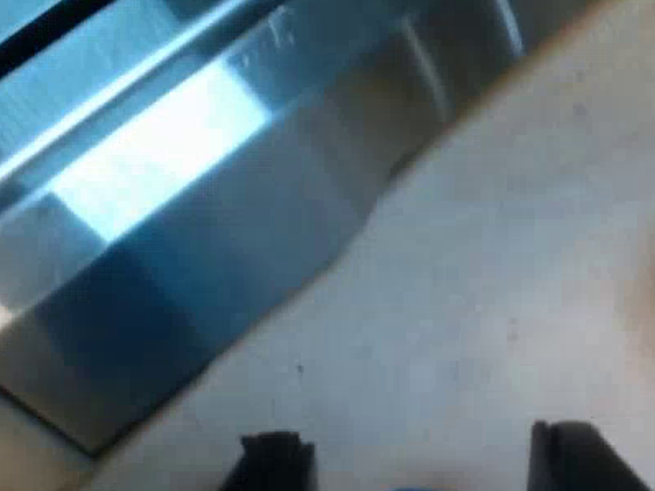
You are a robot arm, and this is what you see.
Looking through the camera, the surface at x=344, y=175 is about 6.1 inches away.
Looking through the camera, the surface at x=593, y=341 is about 6.9 inches away.
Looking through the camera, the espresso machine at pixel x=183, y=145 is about 5.3 inches away.
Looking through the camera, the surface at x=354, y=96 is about 5.7 inches away.
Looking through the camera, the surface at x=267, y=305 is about 6.4 inches away.
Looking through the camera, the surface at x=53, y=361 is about 5.4 inches away.
